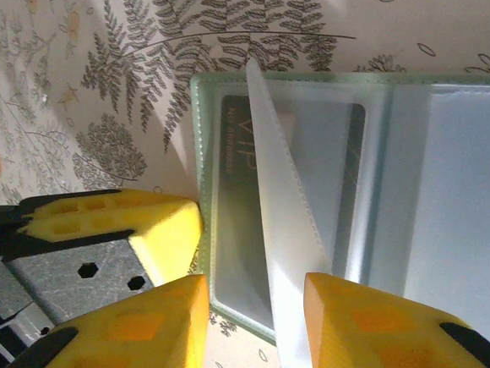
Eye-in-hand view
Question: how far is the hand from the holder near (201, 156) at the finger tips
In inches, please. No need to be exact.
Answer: about 3 in

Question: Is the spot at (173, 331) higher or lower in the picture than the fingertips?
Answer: lower

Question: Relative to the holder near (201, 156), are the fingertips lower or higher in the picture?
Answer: lower

